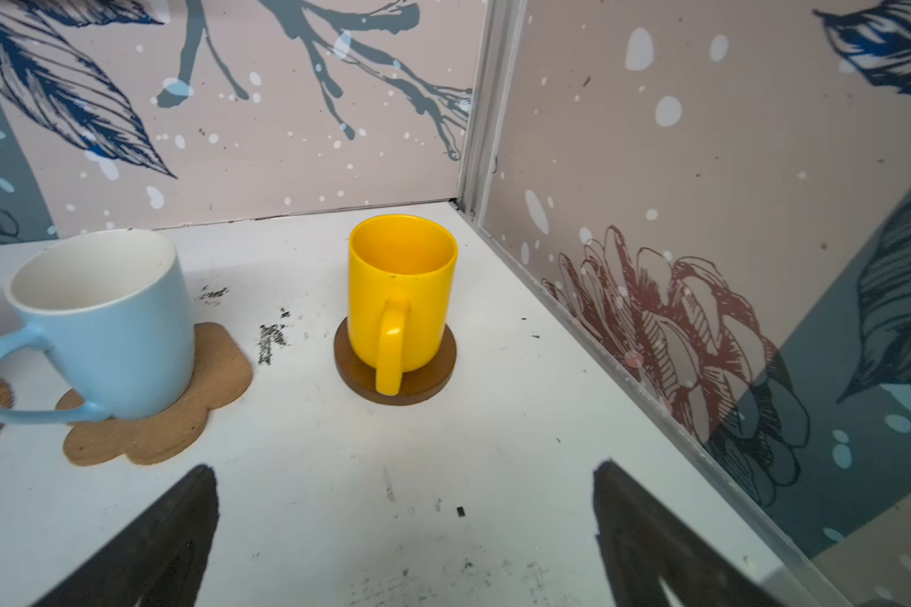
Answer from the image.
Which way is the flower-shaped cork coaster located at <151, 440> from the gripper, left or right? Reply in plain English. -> Left!
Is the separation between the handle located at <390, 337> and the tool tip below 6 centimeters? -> no
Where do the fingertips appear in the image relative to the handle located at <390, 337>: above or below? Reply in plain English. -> The fingertips appear below the handle located at <390, 337> in the image.
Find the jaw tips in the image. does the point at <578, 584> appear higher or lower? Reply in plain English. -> In the image, the point at <578, 584> appears lower than the jaw tips.
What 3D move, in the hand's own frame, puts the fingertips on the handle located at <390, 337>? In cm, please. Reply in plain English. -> The fingertips will meet the handle located at <390, 337> after a gripper-frame move of 1.0 centimeters to the left, 5.1 centimeters down and 12.6 centimeters forward.
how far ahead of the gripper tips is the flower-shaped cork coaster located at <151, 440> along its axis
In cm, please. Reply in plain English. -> Around 11.5 centimeters to go.
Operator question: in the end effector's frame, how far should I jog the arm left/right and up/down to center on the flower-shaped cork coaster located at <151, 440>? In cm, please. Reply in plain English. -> Go 17.2 centimeters to the left and 12.4 centimeters down.
